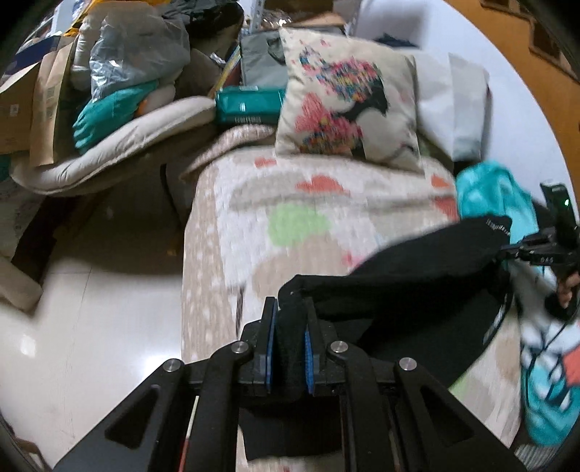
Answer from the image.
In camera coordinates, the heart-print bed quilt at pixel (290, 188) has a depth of 37.1 centimetres.
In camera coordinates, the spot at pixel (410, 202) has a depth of 38.9 centimetres.
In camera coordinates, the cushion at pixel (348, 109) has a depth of 39.1 centimetres.
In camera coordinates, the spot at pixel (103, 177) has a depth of 34.6 centimetres.
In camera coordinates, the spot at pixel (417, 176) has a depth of 47.9 centimetres.
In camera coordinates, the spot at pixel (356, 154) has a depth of 45.1 centimetres.
